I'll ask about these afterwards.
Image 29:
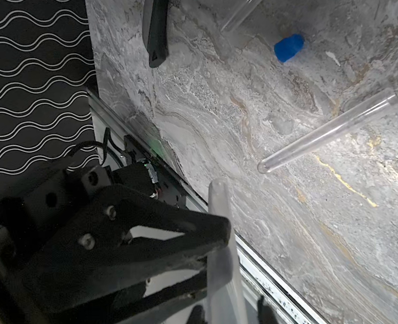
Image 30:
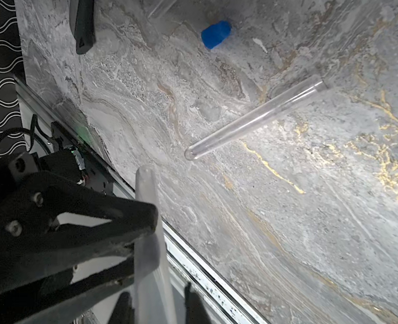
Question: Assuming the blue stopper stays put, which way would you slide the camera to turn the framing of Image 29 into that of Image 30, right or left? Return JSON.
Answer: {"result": "right"}

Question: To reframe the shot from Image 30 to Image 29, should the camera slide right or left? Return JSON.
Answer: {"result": "left"}

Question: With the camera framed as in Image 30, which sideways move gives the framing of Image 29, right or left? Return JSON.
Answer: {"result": "left"}

